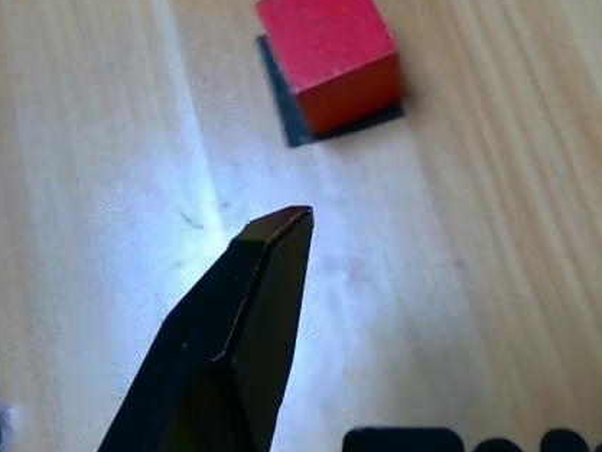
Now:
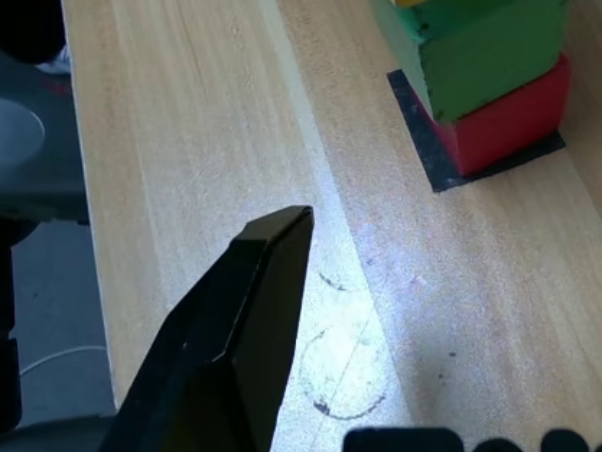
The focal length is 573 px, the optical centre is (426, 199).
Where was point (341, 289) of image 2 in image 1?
[199, 227]
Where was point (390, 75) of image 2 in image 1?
[259, 38]
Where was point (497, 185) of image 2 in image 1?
[342, 146]
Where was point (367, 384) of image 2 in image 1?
hidden
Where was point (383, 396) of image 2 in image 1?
hidden
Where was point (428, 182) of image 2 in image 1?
[282, 138]
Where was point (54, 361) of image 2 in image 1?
out of view
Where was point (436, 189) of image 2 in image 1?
[290, 146]
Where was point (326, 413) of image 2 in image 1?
hidden
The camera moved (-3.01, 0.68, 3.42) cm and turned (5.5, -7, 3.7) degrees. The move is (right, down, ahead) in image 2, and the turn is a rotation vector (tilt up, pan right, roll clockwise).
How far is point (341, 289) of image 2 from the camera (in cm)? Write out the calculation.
Same point in image 1: (199, 227)
Lens distortion: small
Corrected for the turn = (199, 227) rotated by (-5.5, 7, -3.7) degrees = (279, 292)
Disparity in x = 279 - 341 = -62 px
Pixels from centre = 279 - 426 = -147 px
Depth = (focal length * move right - pixels from centre * move ahead) / disparity = (573 * (-3.01) - (-147) * 3.42) / (-62) = (-1724.73 - (-502.74)) / (-62) = -1221.99 / (-62) = 19.7 cm
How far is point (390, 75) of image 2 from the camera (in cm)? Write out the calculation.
Same point in image 1: (259, 38)
Lens distortion: small
Corrected for the turn = (259, 38) rotated by (-5.5, 7, -3.7) degrees = (328, 108)
Disparity in x = 328 - 390 = -62 px
Pixels from centre = 328 - 426 = -98 px
Depth = (focal length * move right - pixels from centre * move ahead) / disparity = (573 * (-3.01) - (-98) * 3.42) / (-62) = (-1724.73 - (-335.16)) / (-62) = -1389.57 / (-62) = 22.4 cm
